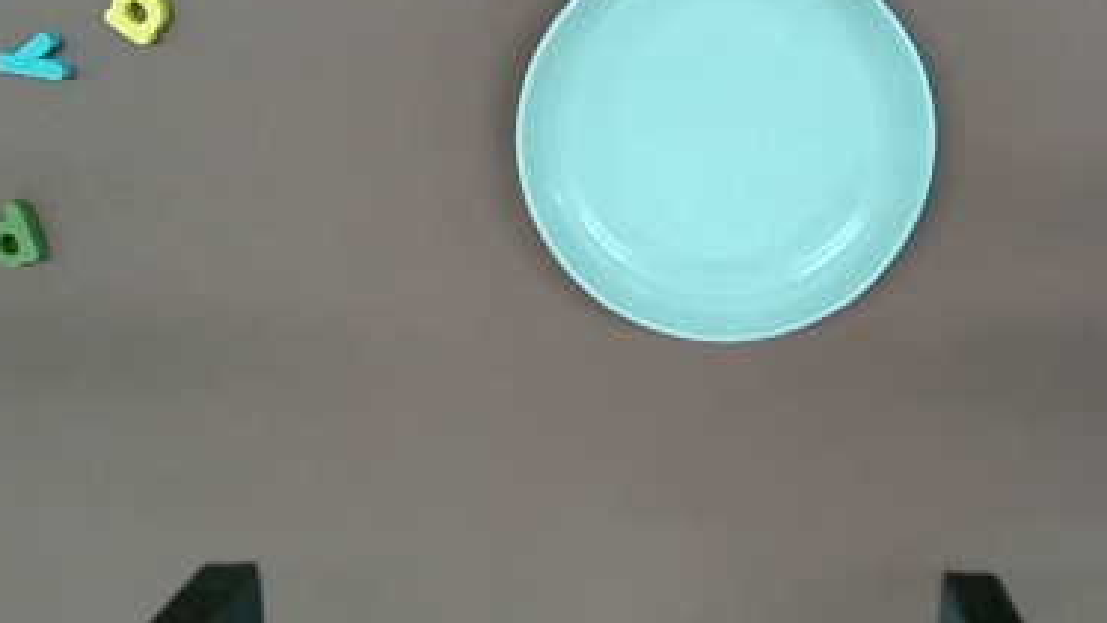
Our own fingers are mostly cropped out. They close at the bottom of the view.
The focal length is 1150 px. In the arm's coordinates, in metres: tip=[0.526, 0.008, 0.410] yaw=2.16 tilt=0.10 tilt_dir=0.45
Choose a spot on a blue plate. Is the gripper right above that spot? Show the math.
Blue plate: pixel (728, 117)
Where the gripper would land: (667, 124)
Error right in the picture ≈ 0.030 m
Error up in the picture ≈ 0.003 m
Picture right, in the arm's axes = (cos(yaw), sin(yaw)) = (cos(2.16), sin(2.16)) = (-0.556, 0.831)
Picture up, in the arm's axes = (-sin(yaw), cos(yaw)) = (-0.831, -0.556)
Move = error right · picture right + error up · picture up = 0.030 · (-0.556, 0.831) + 0.003 · (-0.831, -0.556) = (-0.019, 0.023) m
Goal = tip + move = (0.526, 0.008) + (-0.019, 0.023) = (0.507, 0.031) m
Length of the move = √((-0.019)² + 0.023²) = 0.030 m
Lined up (within 0.02 m)? 0.030 ≥ 0.02, so no
